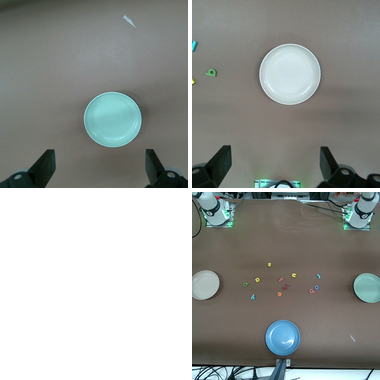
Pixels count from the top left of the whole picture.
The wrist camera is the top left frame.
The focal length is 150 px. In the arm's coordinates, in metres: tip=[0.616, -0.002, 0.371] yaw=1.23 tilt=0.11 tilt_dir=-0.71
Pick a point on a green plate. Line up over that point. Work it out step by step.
Green plate: pixel (112, 124)
Spot straight below the gripper: (111, 93)
Error right in the image ~ 0.001 m
Error up in the image ~ -0.117 m
Image right, in the arm's axes = (cos(yaw), sin(yaw)) = (cos(1.23), sin(1.23)) = (0.334, 0.942)
Image up, in the arm's axes = (-sin(yaw), cos(yaw)) = (-0.942, 0.334)
Move = error right * image right + error up * image up = 0.001 * (0.334, 0.942) + (-0.117) * (-0.942, 0.334) = (0.111, -0.038) m
Target = tip + move = (0.616, -0.002) + (0.111, -0.038) = (0.727, -0.040) m
Length of the move = sqrt(0.111**2 + (-0.038)**2) = 0.117 m
Lined up before the move (within 0.02 m)? 0.117 >= 0.02, so no
